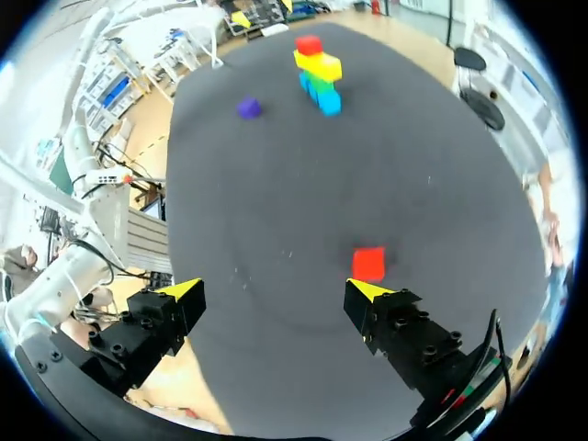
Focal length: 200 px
The distance between the lens and the surface at (295, 77) is 0.36 m.
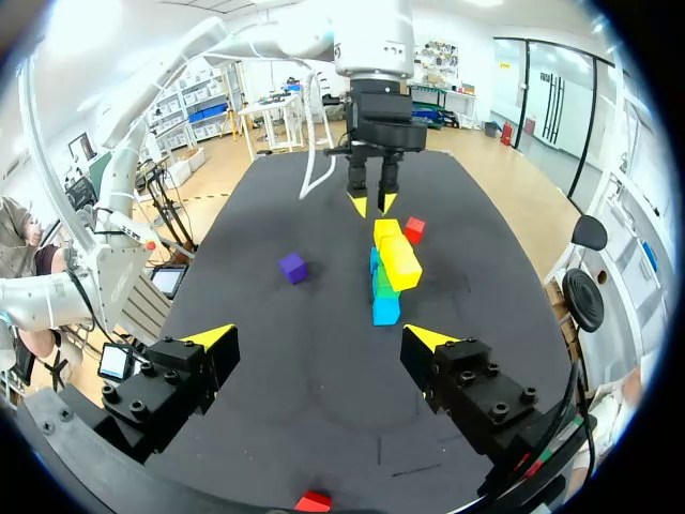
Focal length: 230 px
The distance between the lens and the surface at (369, 57) is 0.17 m.
